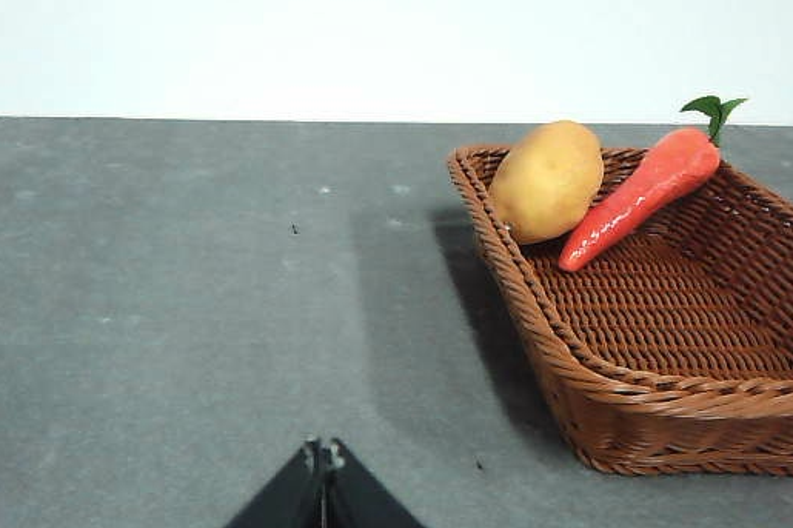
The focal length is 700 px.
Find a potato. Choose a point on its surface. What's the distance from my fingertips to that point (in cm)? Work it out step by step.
Where the fingertips would meet: at (323, 462), depth ≈ 13.3 cm
Potato: at (547, 180), depth ≈ 42.6 cm
Forward = object depth - fingertip depth = 42.6 - 13.3 = 29.3 cm
Right of the fingertips ≈ 13.6 cm
Down from the fingertips ≈ -11.2 cm
Straight-line distance = sqrt(forward^2 + right^2 + down^2) = sqrt(29.3^2 + 13.6^2 + (-11.2)^2) = 34.2 cm
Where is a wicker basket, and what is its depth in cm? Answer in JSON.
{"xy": [667, 350], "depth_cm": 37.8}
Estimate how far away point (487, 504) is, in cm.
29.3
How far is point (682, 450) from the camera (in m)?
0.292
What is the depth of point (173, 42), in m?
0.699
